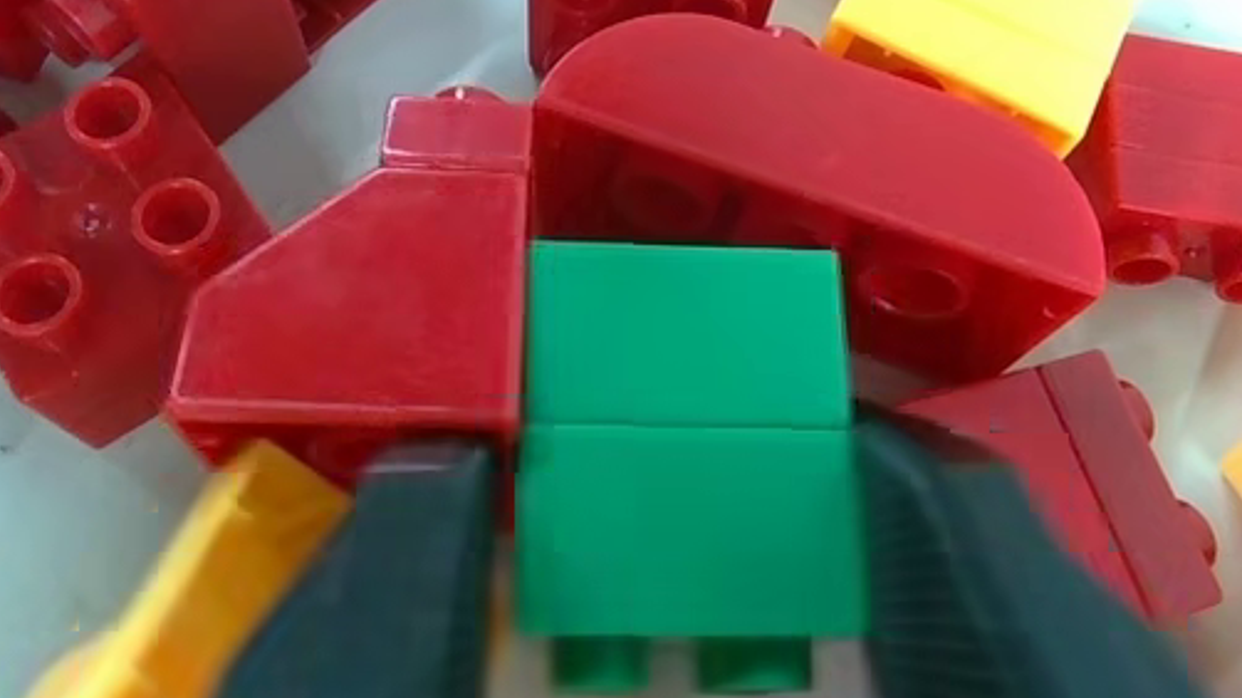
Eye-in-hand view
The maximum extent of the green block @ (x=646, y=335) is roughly 1.2 inches.
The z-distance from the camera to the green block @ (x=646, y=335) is 3.7 inches.
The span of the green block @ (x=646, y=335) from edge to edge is 0.7 inches.
